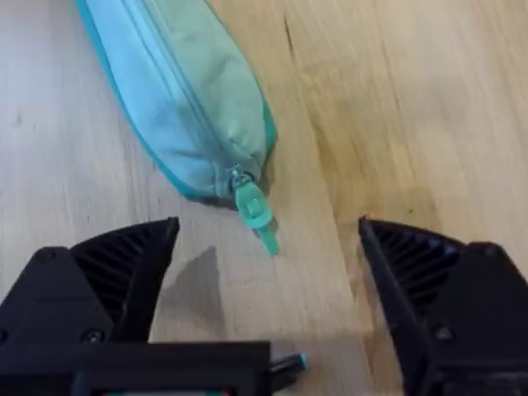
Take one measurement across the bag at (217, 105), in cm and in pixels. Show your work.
Real span ≈ 8.4 cm
Edges: (142, 145), (259, 83)
Span in pixels = √((259 − 142)² + (145 − 83)²) = 132 px
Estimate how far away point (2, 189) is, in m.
0.292
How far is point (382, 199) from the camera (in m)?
0.270
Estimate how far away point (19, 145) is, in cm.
29.9
